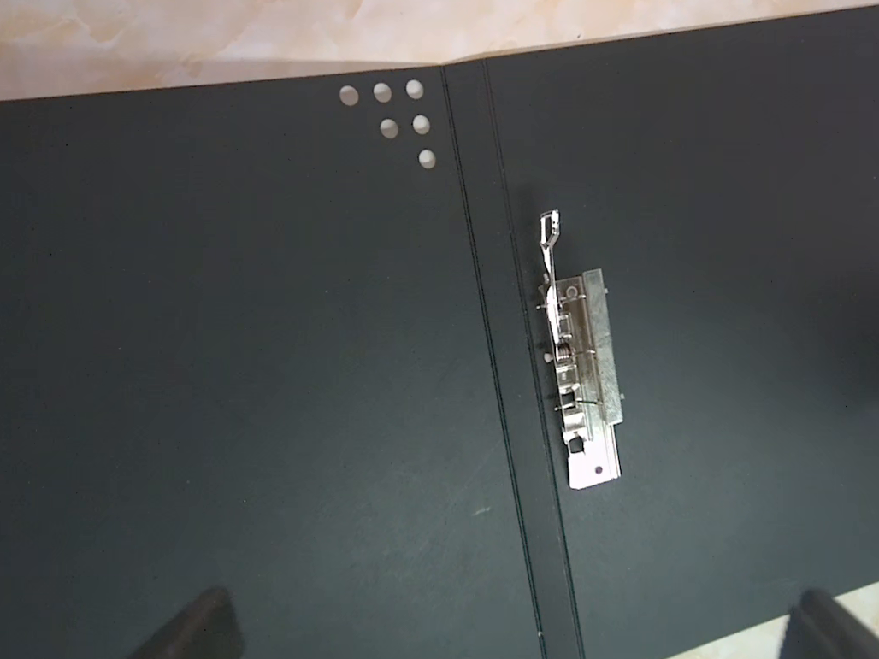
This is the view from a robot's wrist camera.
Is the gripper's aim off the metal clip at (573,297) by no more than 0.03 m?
no
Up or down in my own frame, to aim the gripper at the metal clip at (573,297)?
Down.
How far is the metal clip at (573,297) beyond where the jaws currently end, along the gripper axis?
0.192 m.
